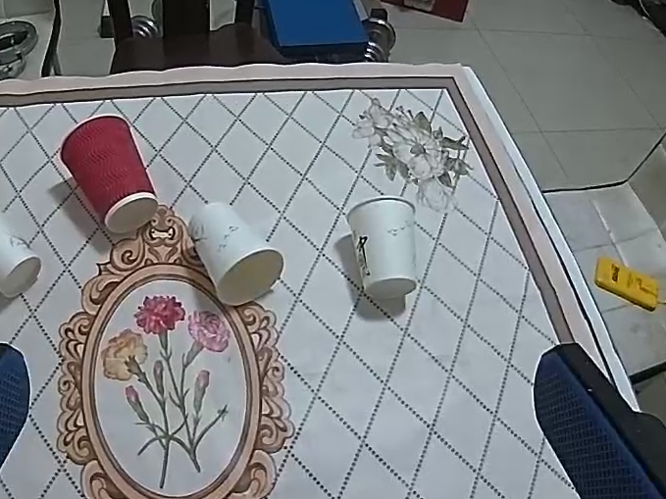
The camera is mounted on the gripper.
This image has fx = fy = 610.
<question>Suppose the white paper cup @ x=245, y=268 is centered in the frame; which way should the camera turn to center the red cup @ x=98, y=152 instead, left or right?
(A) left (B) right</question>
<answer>A</answer>
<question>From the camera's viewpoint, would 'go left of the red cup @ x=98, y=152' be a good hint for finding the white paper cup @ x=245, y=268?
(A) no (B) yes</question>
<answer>A</answer>
